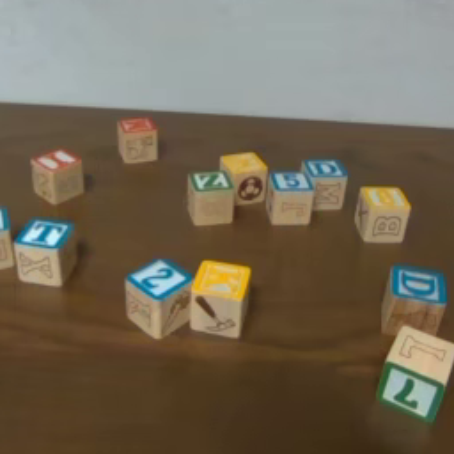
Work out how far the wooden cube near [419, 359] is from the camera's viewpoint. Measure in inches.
Its depth is about 11.3in.
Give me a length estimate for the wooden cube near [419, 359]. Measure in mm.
41mm, roughly.
